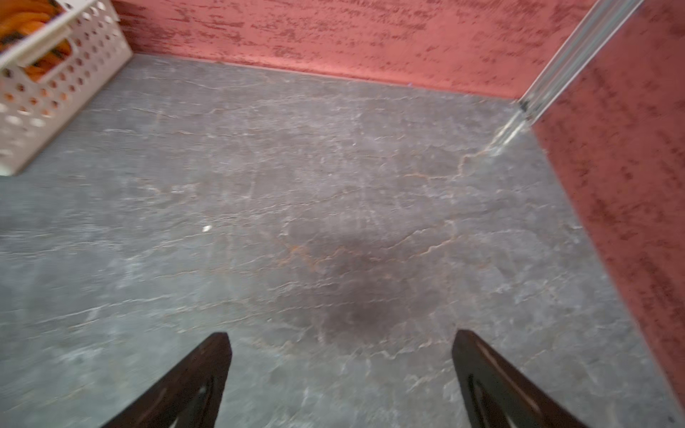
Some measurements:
Prompt: Please give the three-axis offset from the jaws to the basket at (55,85). Measure in centimetres.
Response: Left: 32.9 centimetres; up: 8.6 centimetres; forward: 24.3 centimetres.

